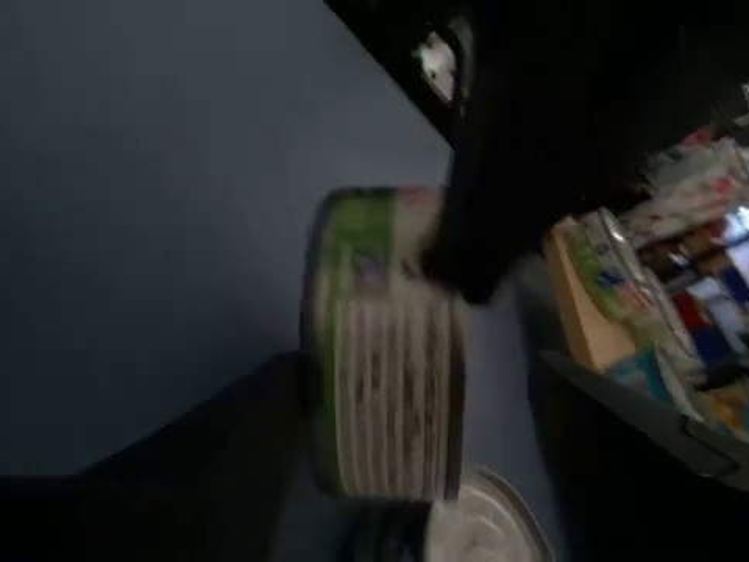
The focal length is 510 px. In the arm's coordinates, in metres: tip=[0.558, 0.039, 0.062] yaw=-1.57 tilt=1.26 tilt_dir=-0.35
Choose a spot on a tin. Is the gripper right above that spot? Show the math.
Tin: pixel (423, 437)
Spot straight below the gripper: (236, 454)
Offset right in the picture ≈ 0.003 m
Offset up in the picture ≈ -0.015 m (measured in the arm's xy plane; from this camera angle, the point appears above the landing spot)
Picture right, in the arm's axes = (cos(yaw), sin(yaw)) = (cos(-1.57), sin(-1.57)) = (0.001, -1.000)
Picture up, in the arm's axes = (-sin(yaw), cos(yaw)) = (1.000, 0.001)
Move = offset right × picture right + offset up × picture up = 0.003 × (0.001, -1.000) + (-0.015) × (1.000, 0.001) = (-0.015, -0.003) m
Target = tip + move = (0.558, 0.039) + (-0.015, -0.003) = (0.543, 0.036) m
Length of the move = √((-0.015)² + (-0.003)²) = 0.015 m
Lined up (within 0.02 m)? 0.015 < 0.02, so yes
